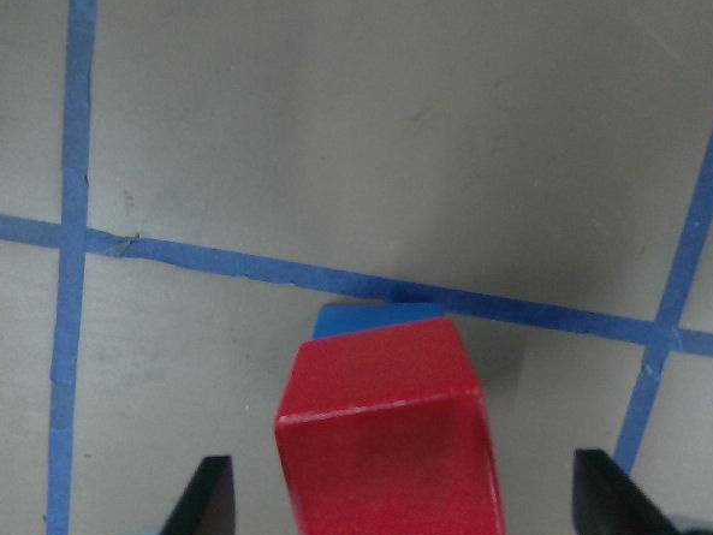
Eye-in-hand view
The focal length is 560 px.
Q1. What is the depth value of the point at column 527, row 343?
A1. 22.5 cm from the camera.

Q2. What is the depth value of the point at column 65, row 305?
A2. 22.4 cm from the camera.

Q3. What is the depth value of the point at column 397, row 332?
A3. 17.0 cm from the camera.

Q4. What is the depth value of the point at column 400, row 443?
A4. 12.9 cm from the camera.

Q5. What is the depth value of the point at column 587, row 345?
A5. 22.4 cm from the camera.

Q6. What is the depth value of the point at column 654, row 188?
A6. 20.9 cm from the camera.

